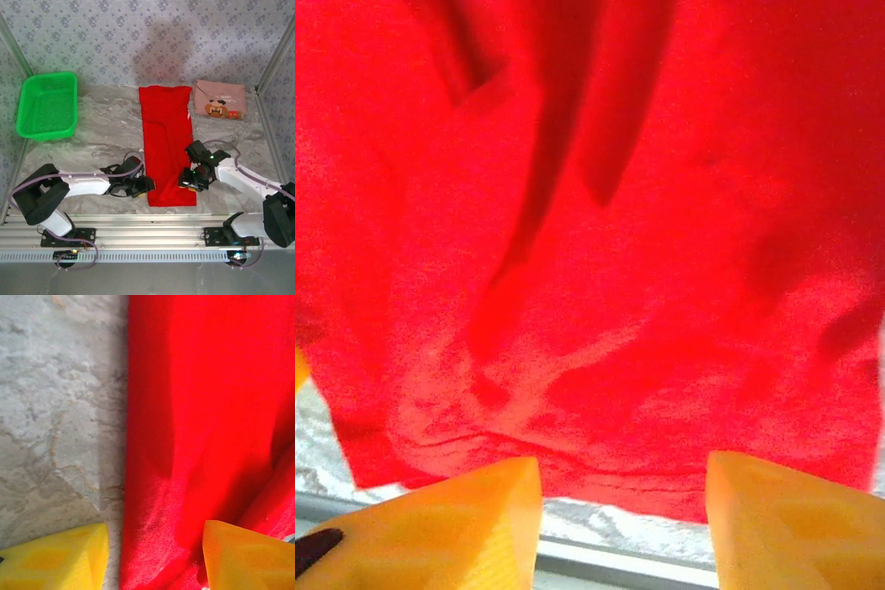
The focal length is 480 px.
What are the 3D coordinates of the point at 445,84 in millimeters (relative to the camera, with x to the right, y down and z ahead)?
(-35, -51, 118)

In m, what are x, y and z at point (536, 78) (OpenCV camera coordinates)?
(-0.012, -0.049, 0.109)

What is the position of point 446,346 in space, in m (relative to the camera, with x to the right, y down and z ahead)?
(-0.040, 0.014, 0.139)

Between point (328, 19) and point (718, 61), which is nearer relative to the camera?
point (718, 61)

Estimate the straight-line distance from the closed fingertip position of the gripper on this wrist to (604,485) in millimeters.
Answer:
72

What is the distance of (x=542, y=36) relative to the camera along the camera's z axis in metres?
0.11

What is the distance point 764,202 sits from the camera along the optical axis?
0.11m

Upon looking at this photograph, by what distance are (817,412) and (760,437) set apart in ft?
0.06

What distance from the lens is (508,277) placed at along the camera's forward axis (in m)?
0.13

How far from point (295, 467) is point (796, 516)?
25.8 centimetres

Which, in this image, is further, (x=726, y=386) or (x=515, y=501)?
(x=726, y=386)

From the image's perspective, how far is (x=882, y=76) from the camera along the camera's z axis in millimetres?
88

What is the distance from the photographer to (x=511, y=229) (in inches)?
4.80

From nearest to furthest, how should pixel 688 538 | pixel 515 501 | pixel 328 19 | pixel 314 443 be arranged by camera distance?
pixel 515 501, pixel 328 19, pixel 688 538, pixel 314 443

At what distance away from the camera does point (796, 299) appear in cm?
11.2

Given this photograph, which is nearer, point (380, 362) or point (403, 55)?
point (403, 55)

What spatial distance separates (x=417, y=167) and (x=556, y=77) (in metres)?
0.04

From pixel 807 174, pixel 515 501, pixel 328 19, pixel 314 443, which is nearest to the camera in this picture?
pixel 515 501

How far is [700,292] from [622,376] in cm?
3.4

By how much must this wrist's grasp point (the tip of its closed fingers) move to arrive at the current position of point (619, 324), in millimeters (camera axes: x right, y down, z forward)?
(1, -28, 34)

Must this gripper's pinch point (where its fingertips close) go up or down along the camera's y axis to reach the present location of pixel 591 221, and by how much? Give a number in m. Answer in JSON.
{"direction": "up", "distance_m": 0.053}

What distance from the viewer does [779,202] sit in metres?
0.10

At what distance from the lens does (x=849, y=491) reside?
7.1 cm

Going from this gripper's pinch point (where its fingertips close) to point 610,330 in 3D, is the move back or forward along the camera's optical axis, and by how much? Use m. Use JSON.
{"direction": "forward", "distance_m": 0.035}

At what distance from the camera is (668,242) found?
4.56 inches

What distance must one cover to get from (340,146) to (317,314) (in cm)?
6.8

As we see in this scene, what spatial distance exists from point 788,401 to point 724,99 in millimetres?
75
